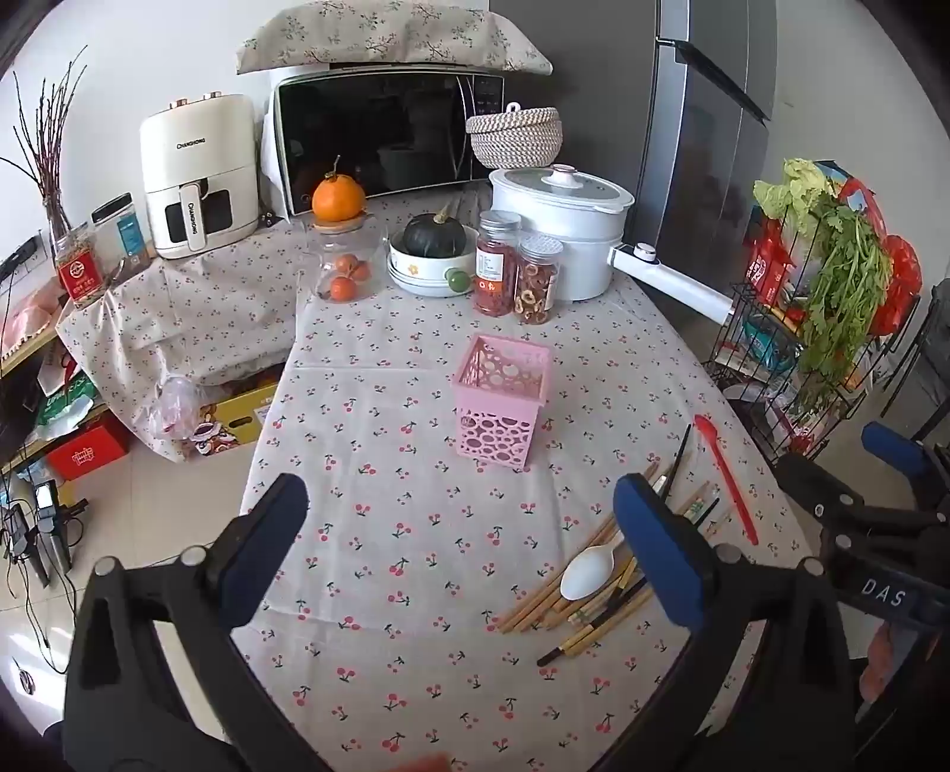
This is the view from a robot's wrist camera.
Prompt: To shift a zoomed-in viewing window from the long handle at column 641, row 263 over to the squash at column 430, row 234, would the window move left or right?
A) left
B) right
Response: A

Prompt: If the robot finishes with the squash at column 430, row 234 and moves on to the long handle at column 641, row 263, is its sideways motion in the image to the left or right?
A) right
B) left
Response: A

